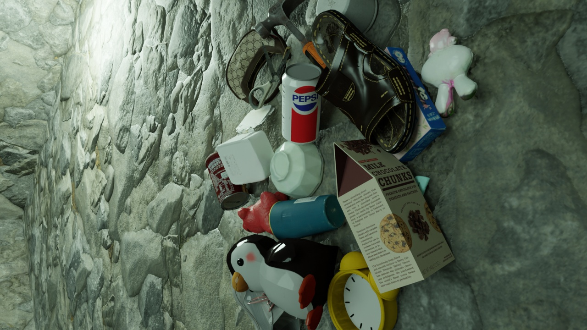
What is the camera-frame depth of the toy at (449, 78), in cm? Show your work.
Opposite edges: (445, 28), (445, 117)
True size parallel to the image plane ≈ 12.4 cm
Apparent size = 117 − 28 = 89 px
Focal length ≈ 420 px
Depth = focal length × true size ÷ apparent size = 420 × 12.4 ÷ 89 = 58.5 cm
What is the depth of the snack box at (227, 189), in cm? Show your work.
Opposite edges: (216, 151), (237, 208)
True size parallel to the image plane ≈ 13.6 cm
Apparent size = √((237 − 216)² + (208 − 151)²) = 61 px
Depth = focal length × true size ÷ apparent size = 420 × 13.6 ÷ 61 = 93.6 cm
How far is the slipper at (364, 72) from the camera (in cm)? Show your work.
Opposite edges: (311, 32), (413, 129)
True size parallel to the image plane ≈ 20.9 cm
Apparent size = √((413 − 311)² + (129 − 32)²) = 141 px
Depth = focal length × true size ÷ apparent size = 420 × 20.9 ÷ 141 = 62.3 cm
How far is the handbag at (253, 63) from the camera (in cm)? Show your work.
Opposite edges: (276, 29), (230, 89)
True size parallel to the image plane ≈ 16.3 cm
Apparent size = √((276 − 230)² + (89 − 29)²) = 76 px
Depth = focal length × true size ÷ apparent size = 420 × 16.3 ÷ 76 = 90.1 cm
